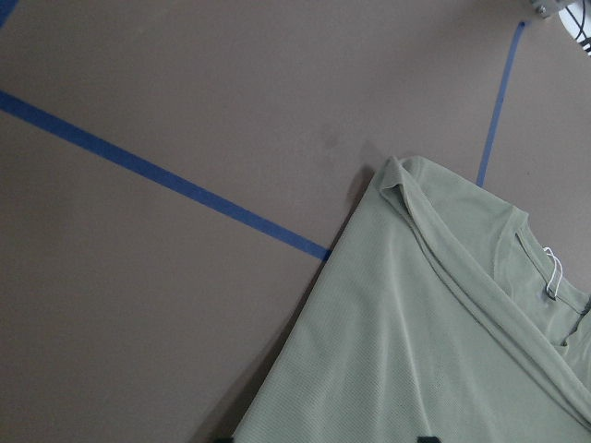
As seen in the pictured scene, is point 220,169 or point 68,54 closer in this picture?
point 68,54

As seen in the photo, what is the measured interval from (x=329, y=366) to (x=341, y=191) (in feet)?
0.445

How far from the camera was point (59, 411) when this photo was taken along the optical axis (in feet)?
0.781

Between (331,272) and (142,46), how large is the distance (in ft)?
0.664

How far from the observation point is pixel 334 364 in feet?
1.077

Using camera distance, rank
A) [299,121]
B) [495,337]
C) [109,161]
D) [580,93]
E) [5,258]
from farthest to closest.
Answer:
[580,93], [495,337], [299,121], [109,161], [5,258]

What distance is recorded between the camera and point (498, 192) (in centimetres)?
44.2

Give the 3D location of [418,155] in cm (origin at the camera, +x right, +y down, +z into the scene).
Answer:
(11.0, -6.2, 38.6)

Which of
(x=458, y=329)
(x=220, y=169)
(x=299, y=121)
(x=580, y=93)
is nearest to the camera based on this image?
(x=220, y=169)

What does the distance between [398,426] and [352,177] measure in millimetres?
210

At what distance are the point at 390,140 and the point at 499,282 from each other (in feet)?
0.625

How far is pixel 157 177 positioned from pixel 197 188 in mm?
26

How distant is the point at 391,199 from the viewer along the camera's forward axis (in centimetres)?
36.5

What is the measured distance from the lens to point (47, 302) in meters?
0.238

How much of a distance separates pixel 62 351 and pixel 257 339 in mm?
119

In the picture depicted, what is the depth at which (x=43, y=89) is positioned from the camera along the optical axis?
241 millimetres

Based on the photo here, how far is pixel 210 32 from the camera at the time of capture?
0.964ft

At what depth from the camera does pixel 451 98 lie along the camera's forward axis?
1.357ft

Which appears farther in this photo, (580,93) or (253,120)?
(580,93)

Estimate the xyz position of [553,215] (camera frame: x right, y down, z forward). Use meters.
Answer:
(0.296, -0.010, 0.492)

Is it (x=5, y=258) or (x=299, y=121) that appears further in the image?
(x=299, y=121)

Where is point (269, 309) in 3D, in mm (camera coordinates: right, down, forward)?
(-19, 60, 303)

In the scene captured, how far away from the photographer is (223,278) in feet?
0.947
